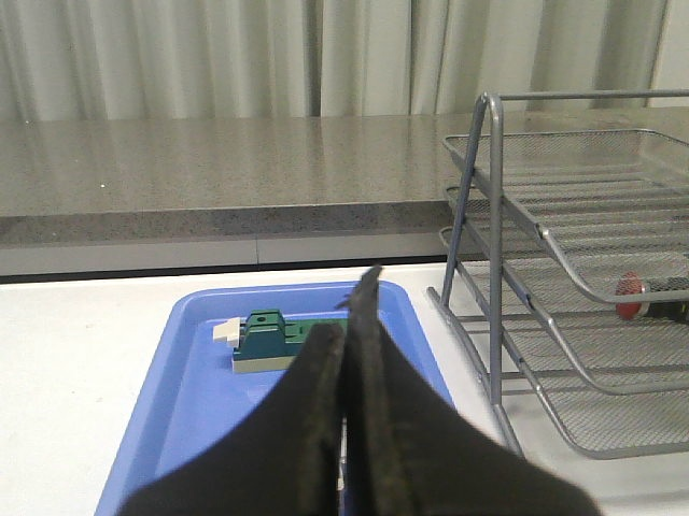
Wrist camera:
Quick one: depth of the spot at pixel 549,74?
roughly 129.0 centimeters

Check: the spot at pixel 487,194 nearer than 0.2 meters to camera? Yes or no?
no

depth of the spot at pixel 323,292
roughly 62.3 centimeters

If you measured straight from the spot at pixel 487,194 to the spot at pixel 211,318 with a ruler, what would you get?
roughly 33.7 centimeters

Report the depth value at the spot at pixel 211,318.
roughly 60.8 centimeters

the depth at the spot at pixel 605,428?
roughly 43.0 centimeters

